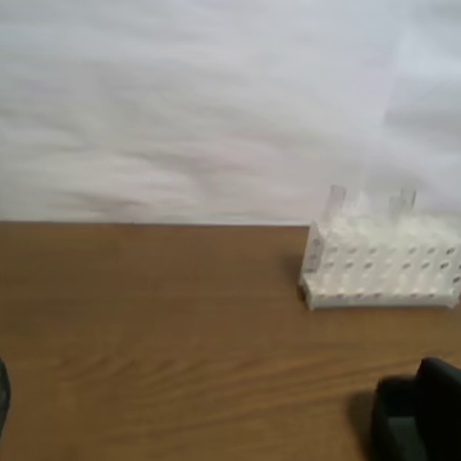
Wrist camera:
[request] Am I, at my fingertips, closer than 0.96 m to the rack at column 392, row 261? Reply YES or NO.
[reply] YES
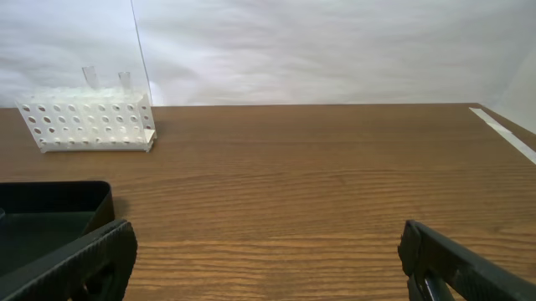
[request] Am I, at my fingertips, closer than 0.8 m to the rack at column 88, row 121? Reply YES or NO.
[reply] YES
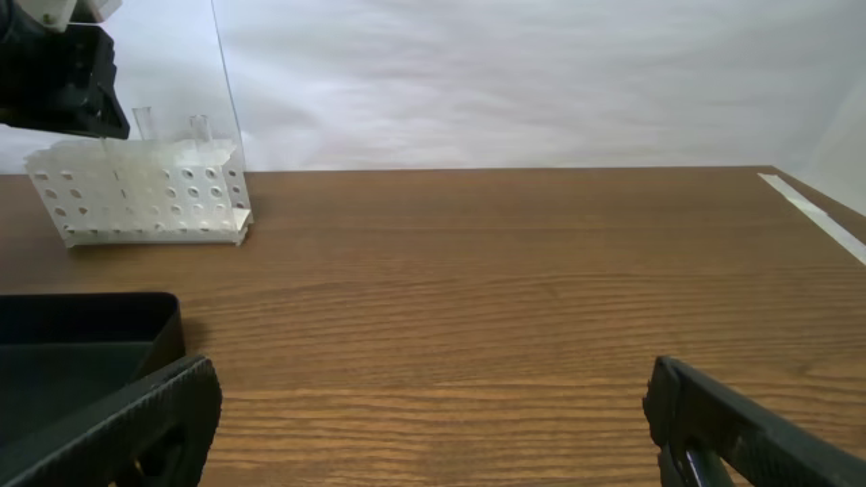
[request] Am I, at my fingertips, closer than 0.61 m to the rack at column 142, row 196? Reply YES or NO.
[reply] YES
